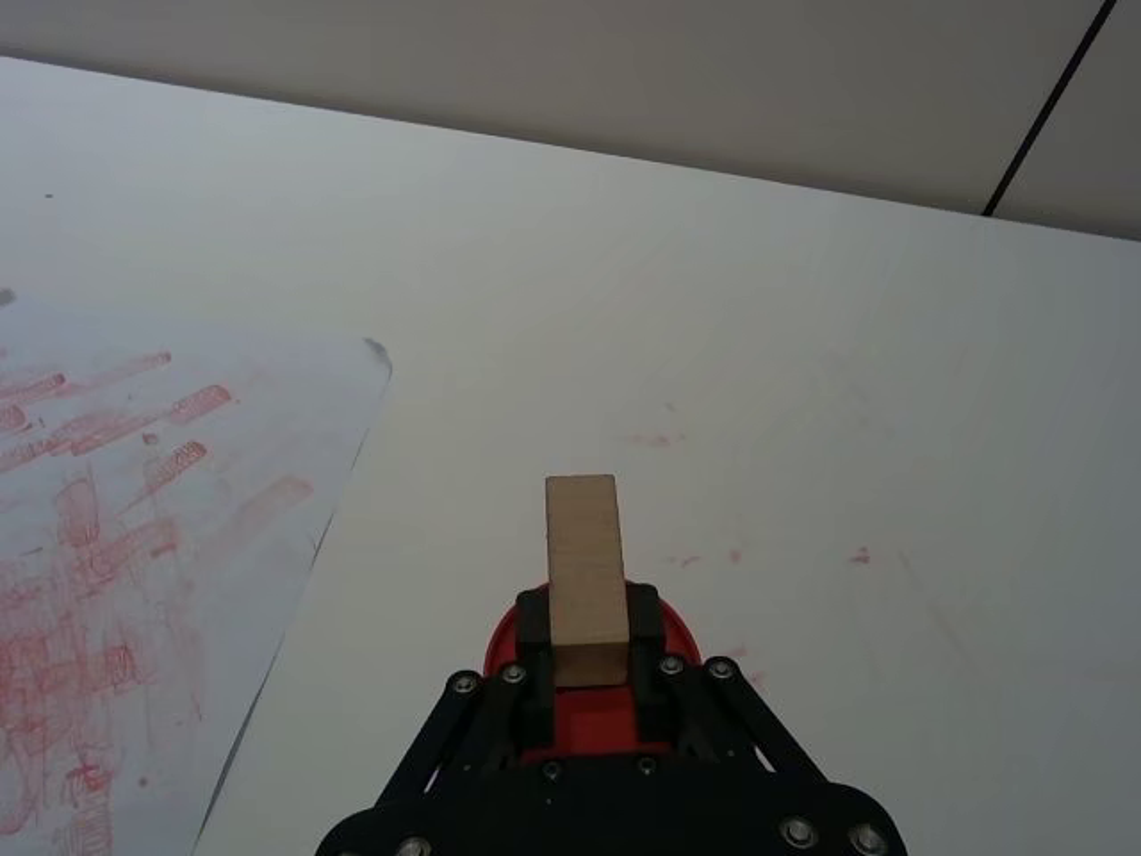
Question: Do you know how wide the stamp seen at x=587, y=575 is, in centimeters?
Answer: ~1.7 cm

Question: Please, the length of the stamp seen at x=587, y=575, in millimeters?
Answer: ~48 mm

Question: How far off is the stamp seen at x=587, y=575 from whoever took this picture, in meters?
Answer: ~0.162 m

